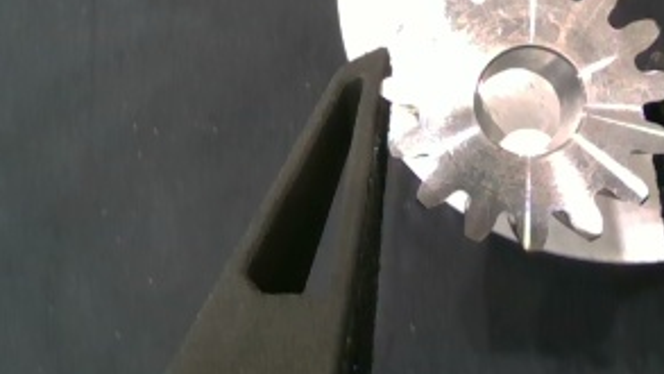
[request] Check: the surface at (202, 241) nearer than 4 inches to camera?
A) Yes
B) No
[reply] B
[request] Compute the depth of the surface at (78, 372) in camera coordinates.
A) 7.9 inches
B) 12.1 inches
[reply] A
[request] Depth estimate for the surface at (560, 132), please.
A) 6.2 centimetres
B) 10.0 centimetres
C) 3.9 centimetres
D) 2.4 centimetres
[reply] B
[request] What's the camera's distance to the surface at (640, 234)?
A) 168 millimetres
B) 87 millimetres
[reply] A
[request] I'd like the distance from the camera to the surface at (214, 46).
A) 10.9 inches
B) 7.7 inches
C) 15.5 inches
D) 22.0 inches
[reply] B
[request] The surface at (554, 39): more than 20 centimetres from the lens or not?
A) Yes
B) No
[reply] B
